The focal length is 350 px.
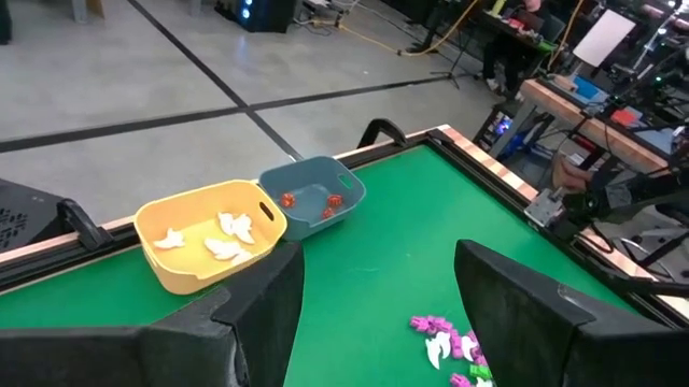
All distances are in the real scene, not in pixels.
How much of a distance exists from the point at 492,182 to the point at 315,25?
3.17 meters

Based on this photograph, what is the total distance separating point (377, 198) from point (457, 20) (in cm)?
342.9

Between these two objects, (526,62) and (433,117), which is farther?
(526,62)

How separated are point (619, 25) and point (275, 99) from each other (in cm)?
183.0

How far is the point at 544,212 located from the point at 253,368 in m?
0.79

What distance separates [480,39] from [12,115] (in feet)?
12.19

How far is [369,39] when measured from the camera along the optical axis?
12.333 feet

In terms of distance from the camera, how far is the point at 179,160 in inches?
58.79

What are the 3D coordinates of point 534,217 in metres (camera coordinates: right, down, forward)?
(0.398, 0.047, 0.742)

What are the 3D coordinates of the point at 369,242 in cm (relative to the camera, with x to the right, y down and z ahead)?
(3.3, 7.3, 54.8)

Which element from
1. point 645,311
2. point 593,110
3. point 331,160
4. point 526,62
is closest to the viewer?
point 331,160

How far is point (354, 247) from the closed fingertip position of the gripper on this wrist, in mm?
423

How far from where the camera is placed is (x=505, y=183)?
0.82 meters

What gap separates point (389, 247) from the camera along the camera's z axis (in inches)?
21.80

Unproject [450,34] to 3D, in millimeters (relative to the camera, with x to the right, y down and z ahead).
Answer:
(1057, -1668, 3595)

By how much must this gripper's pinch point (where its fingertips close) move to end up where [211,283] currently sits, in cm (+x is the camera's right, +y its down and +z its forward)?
(-16.3, 7.9, 27.7)

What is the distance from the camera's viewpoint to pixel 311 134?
1.94 metres

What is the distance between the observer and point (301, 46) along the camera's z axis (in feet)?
9.63

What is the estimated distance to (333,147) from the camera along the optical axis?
75.72 inches

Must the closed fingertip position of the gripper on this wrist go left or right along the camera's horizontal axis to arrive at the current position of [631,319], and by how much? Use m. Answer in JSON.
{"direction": "right", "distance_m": 0.039}

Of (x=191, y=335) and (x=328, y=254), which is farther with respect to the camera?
(x=328, y=254)

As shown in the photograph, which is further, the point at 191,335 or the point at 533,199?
the point at 533,199

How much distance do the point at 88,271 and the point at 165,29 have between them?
2534 mm

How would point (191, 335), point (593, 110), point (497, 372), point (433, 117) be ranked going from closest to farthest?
point (191, 335)
point (497, 372)
point (593, 110)
point (433, 117)

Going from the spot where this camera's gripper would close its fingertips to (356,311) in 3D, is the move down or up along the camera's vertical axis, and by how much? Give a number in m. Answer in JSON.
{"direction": "down", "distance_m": 0.129}

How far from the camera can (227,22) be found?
2.82m

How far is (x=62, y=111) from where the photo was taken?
1.47 metres
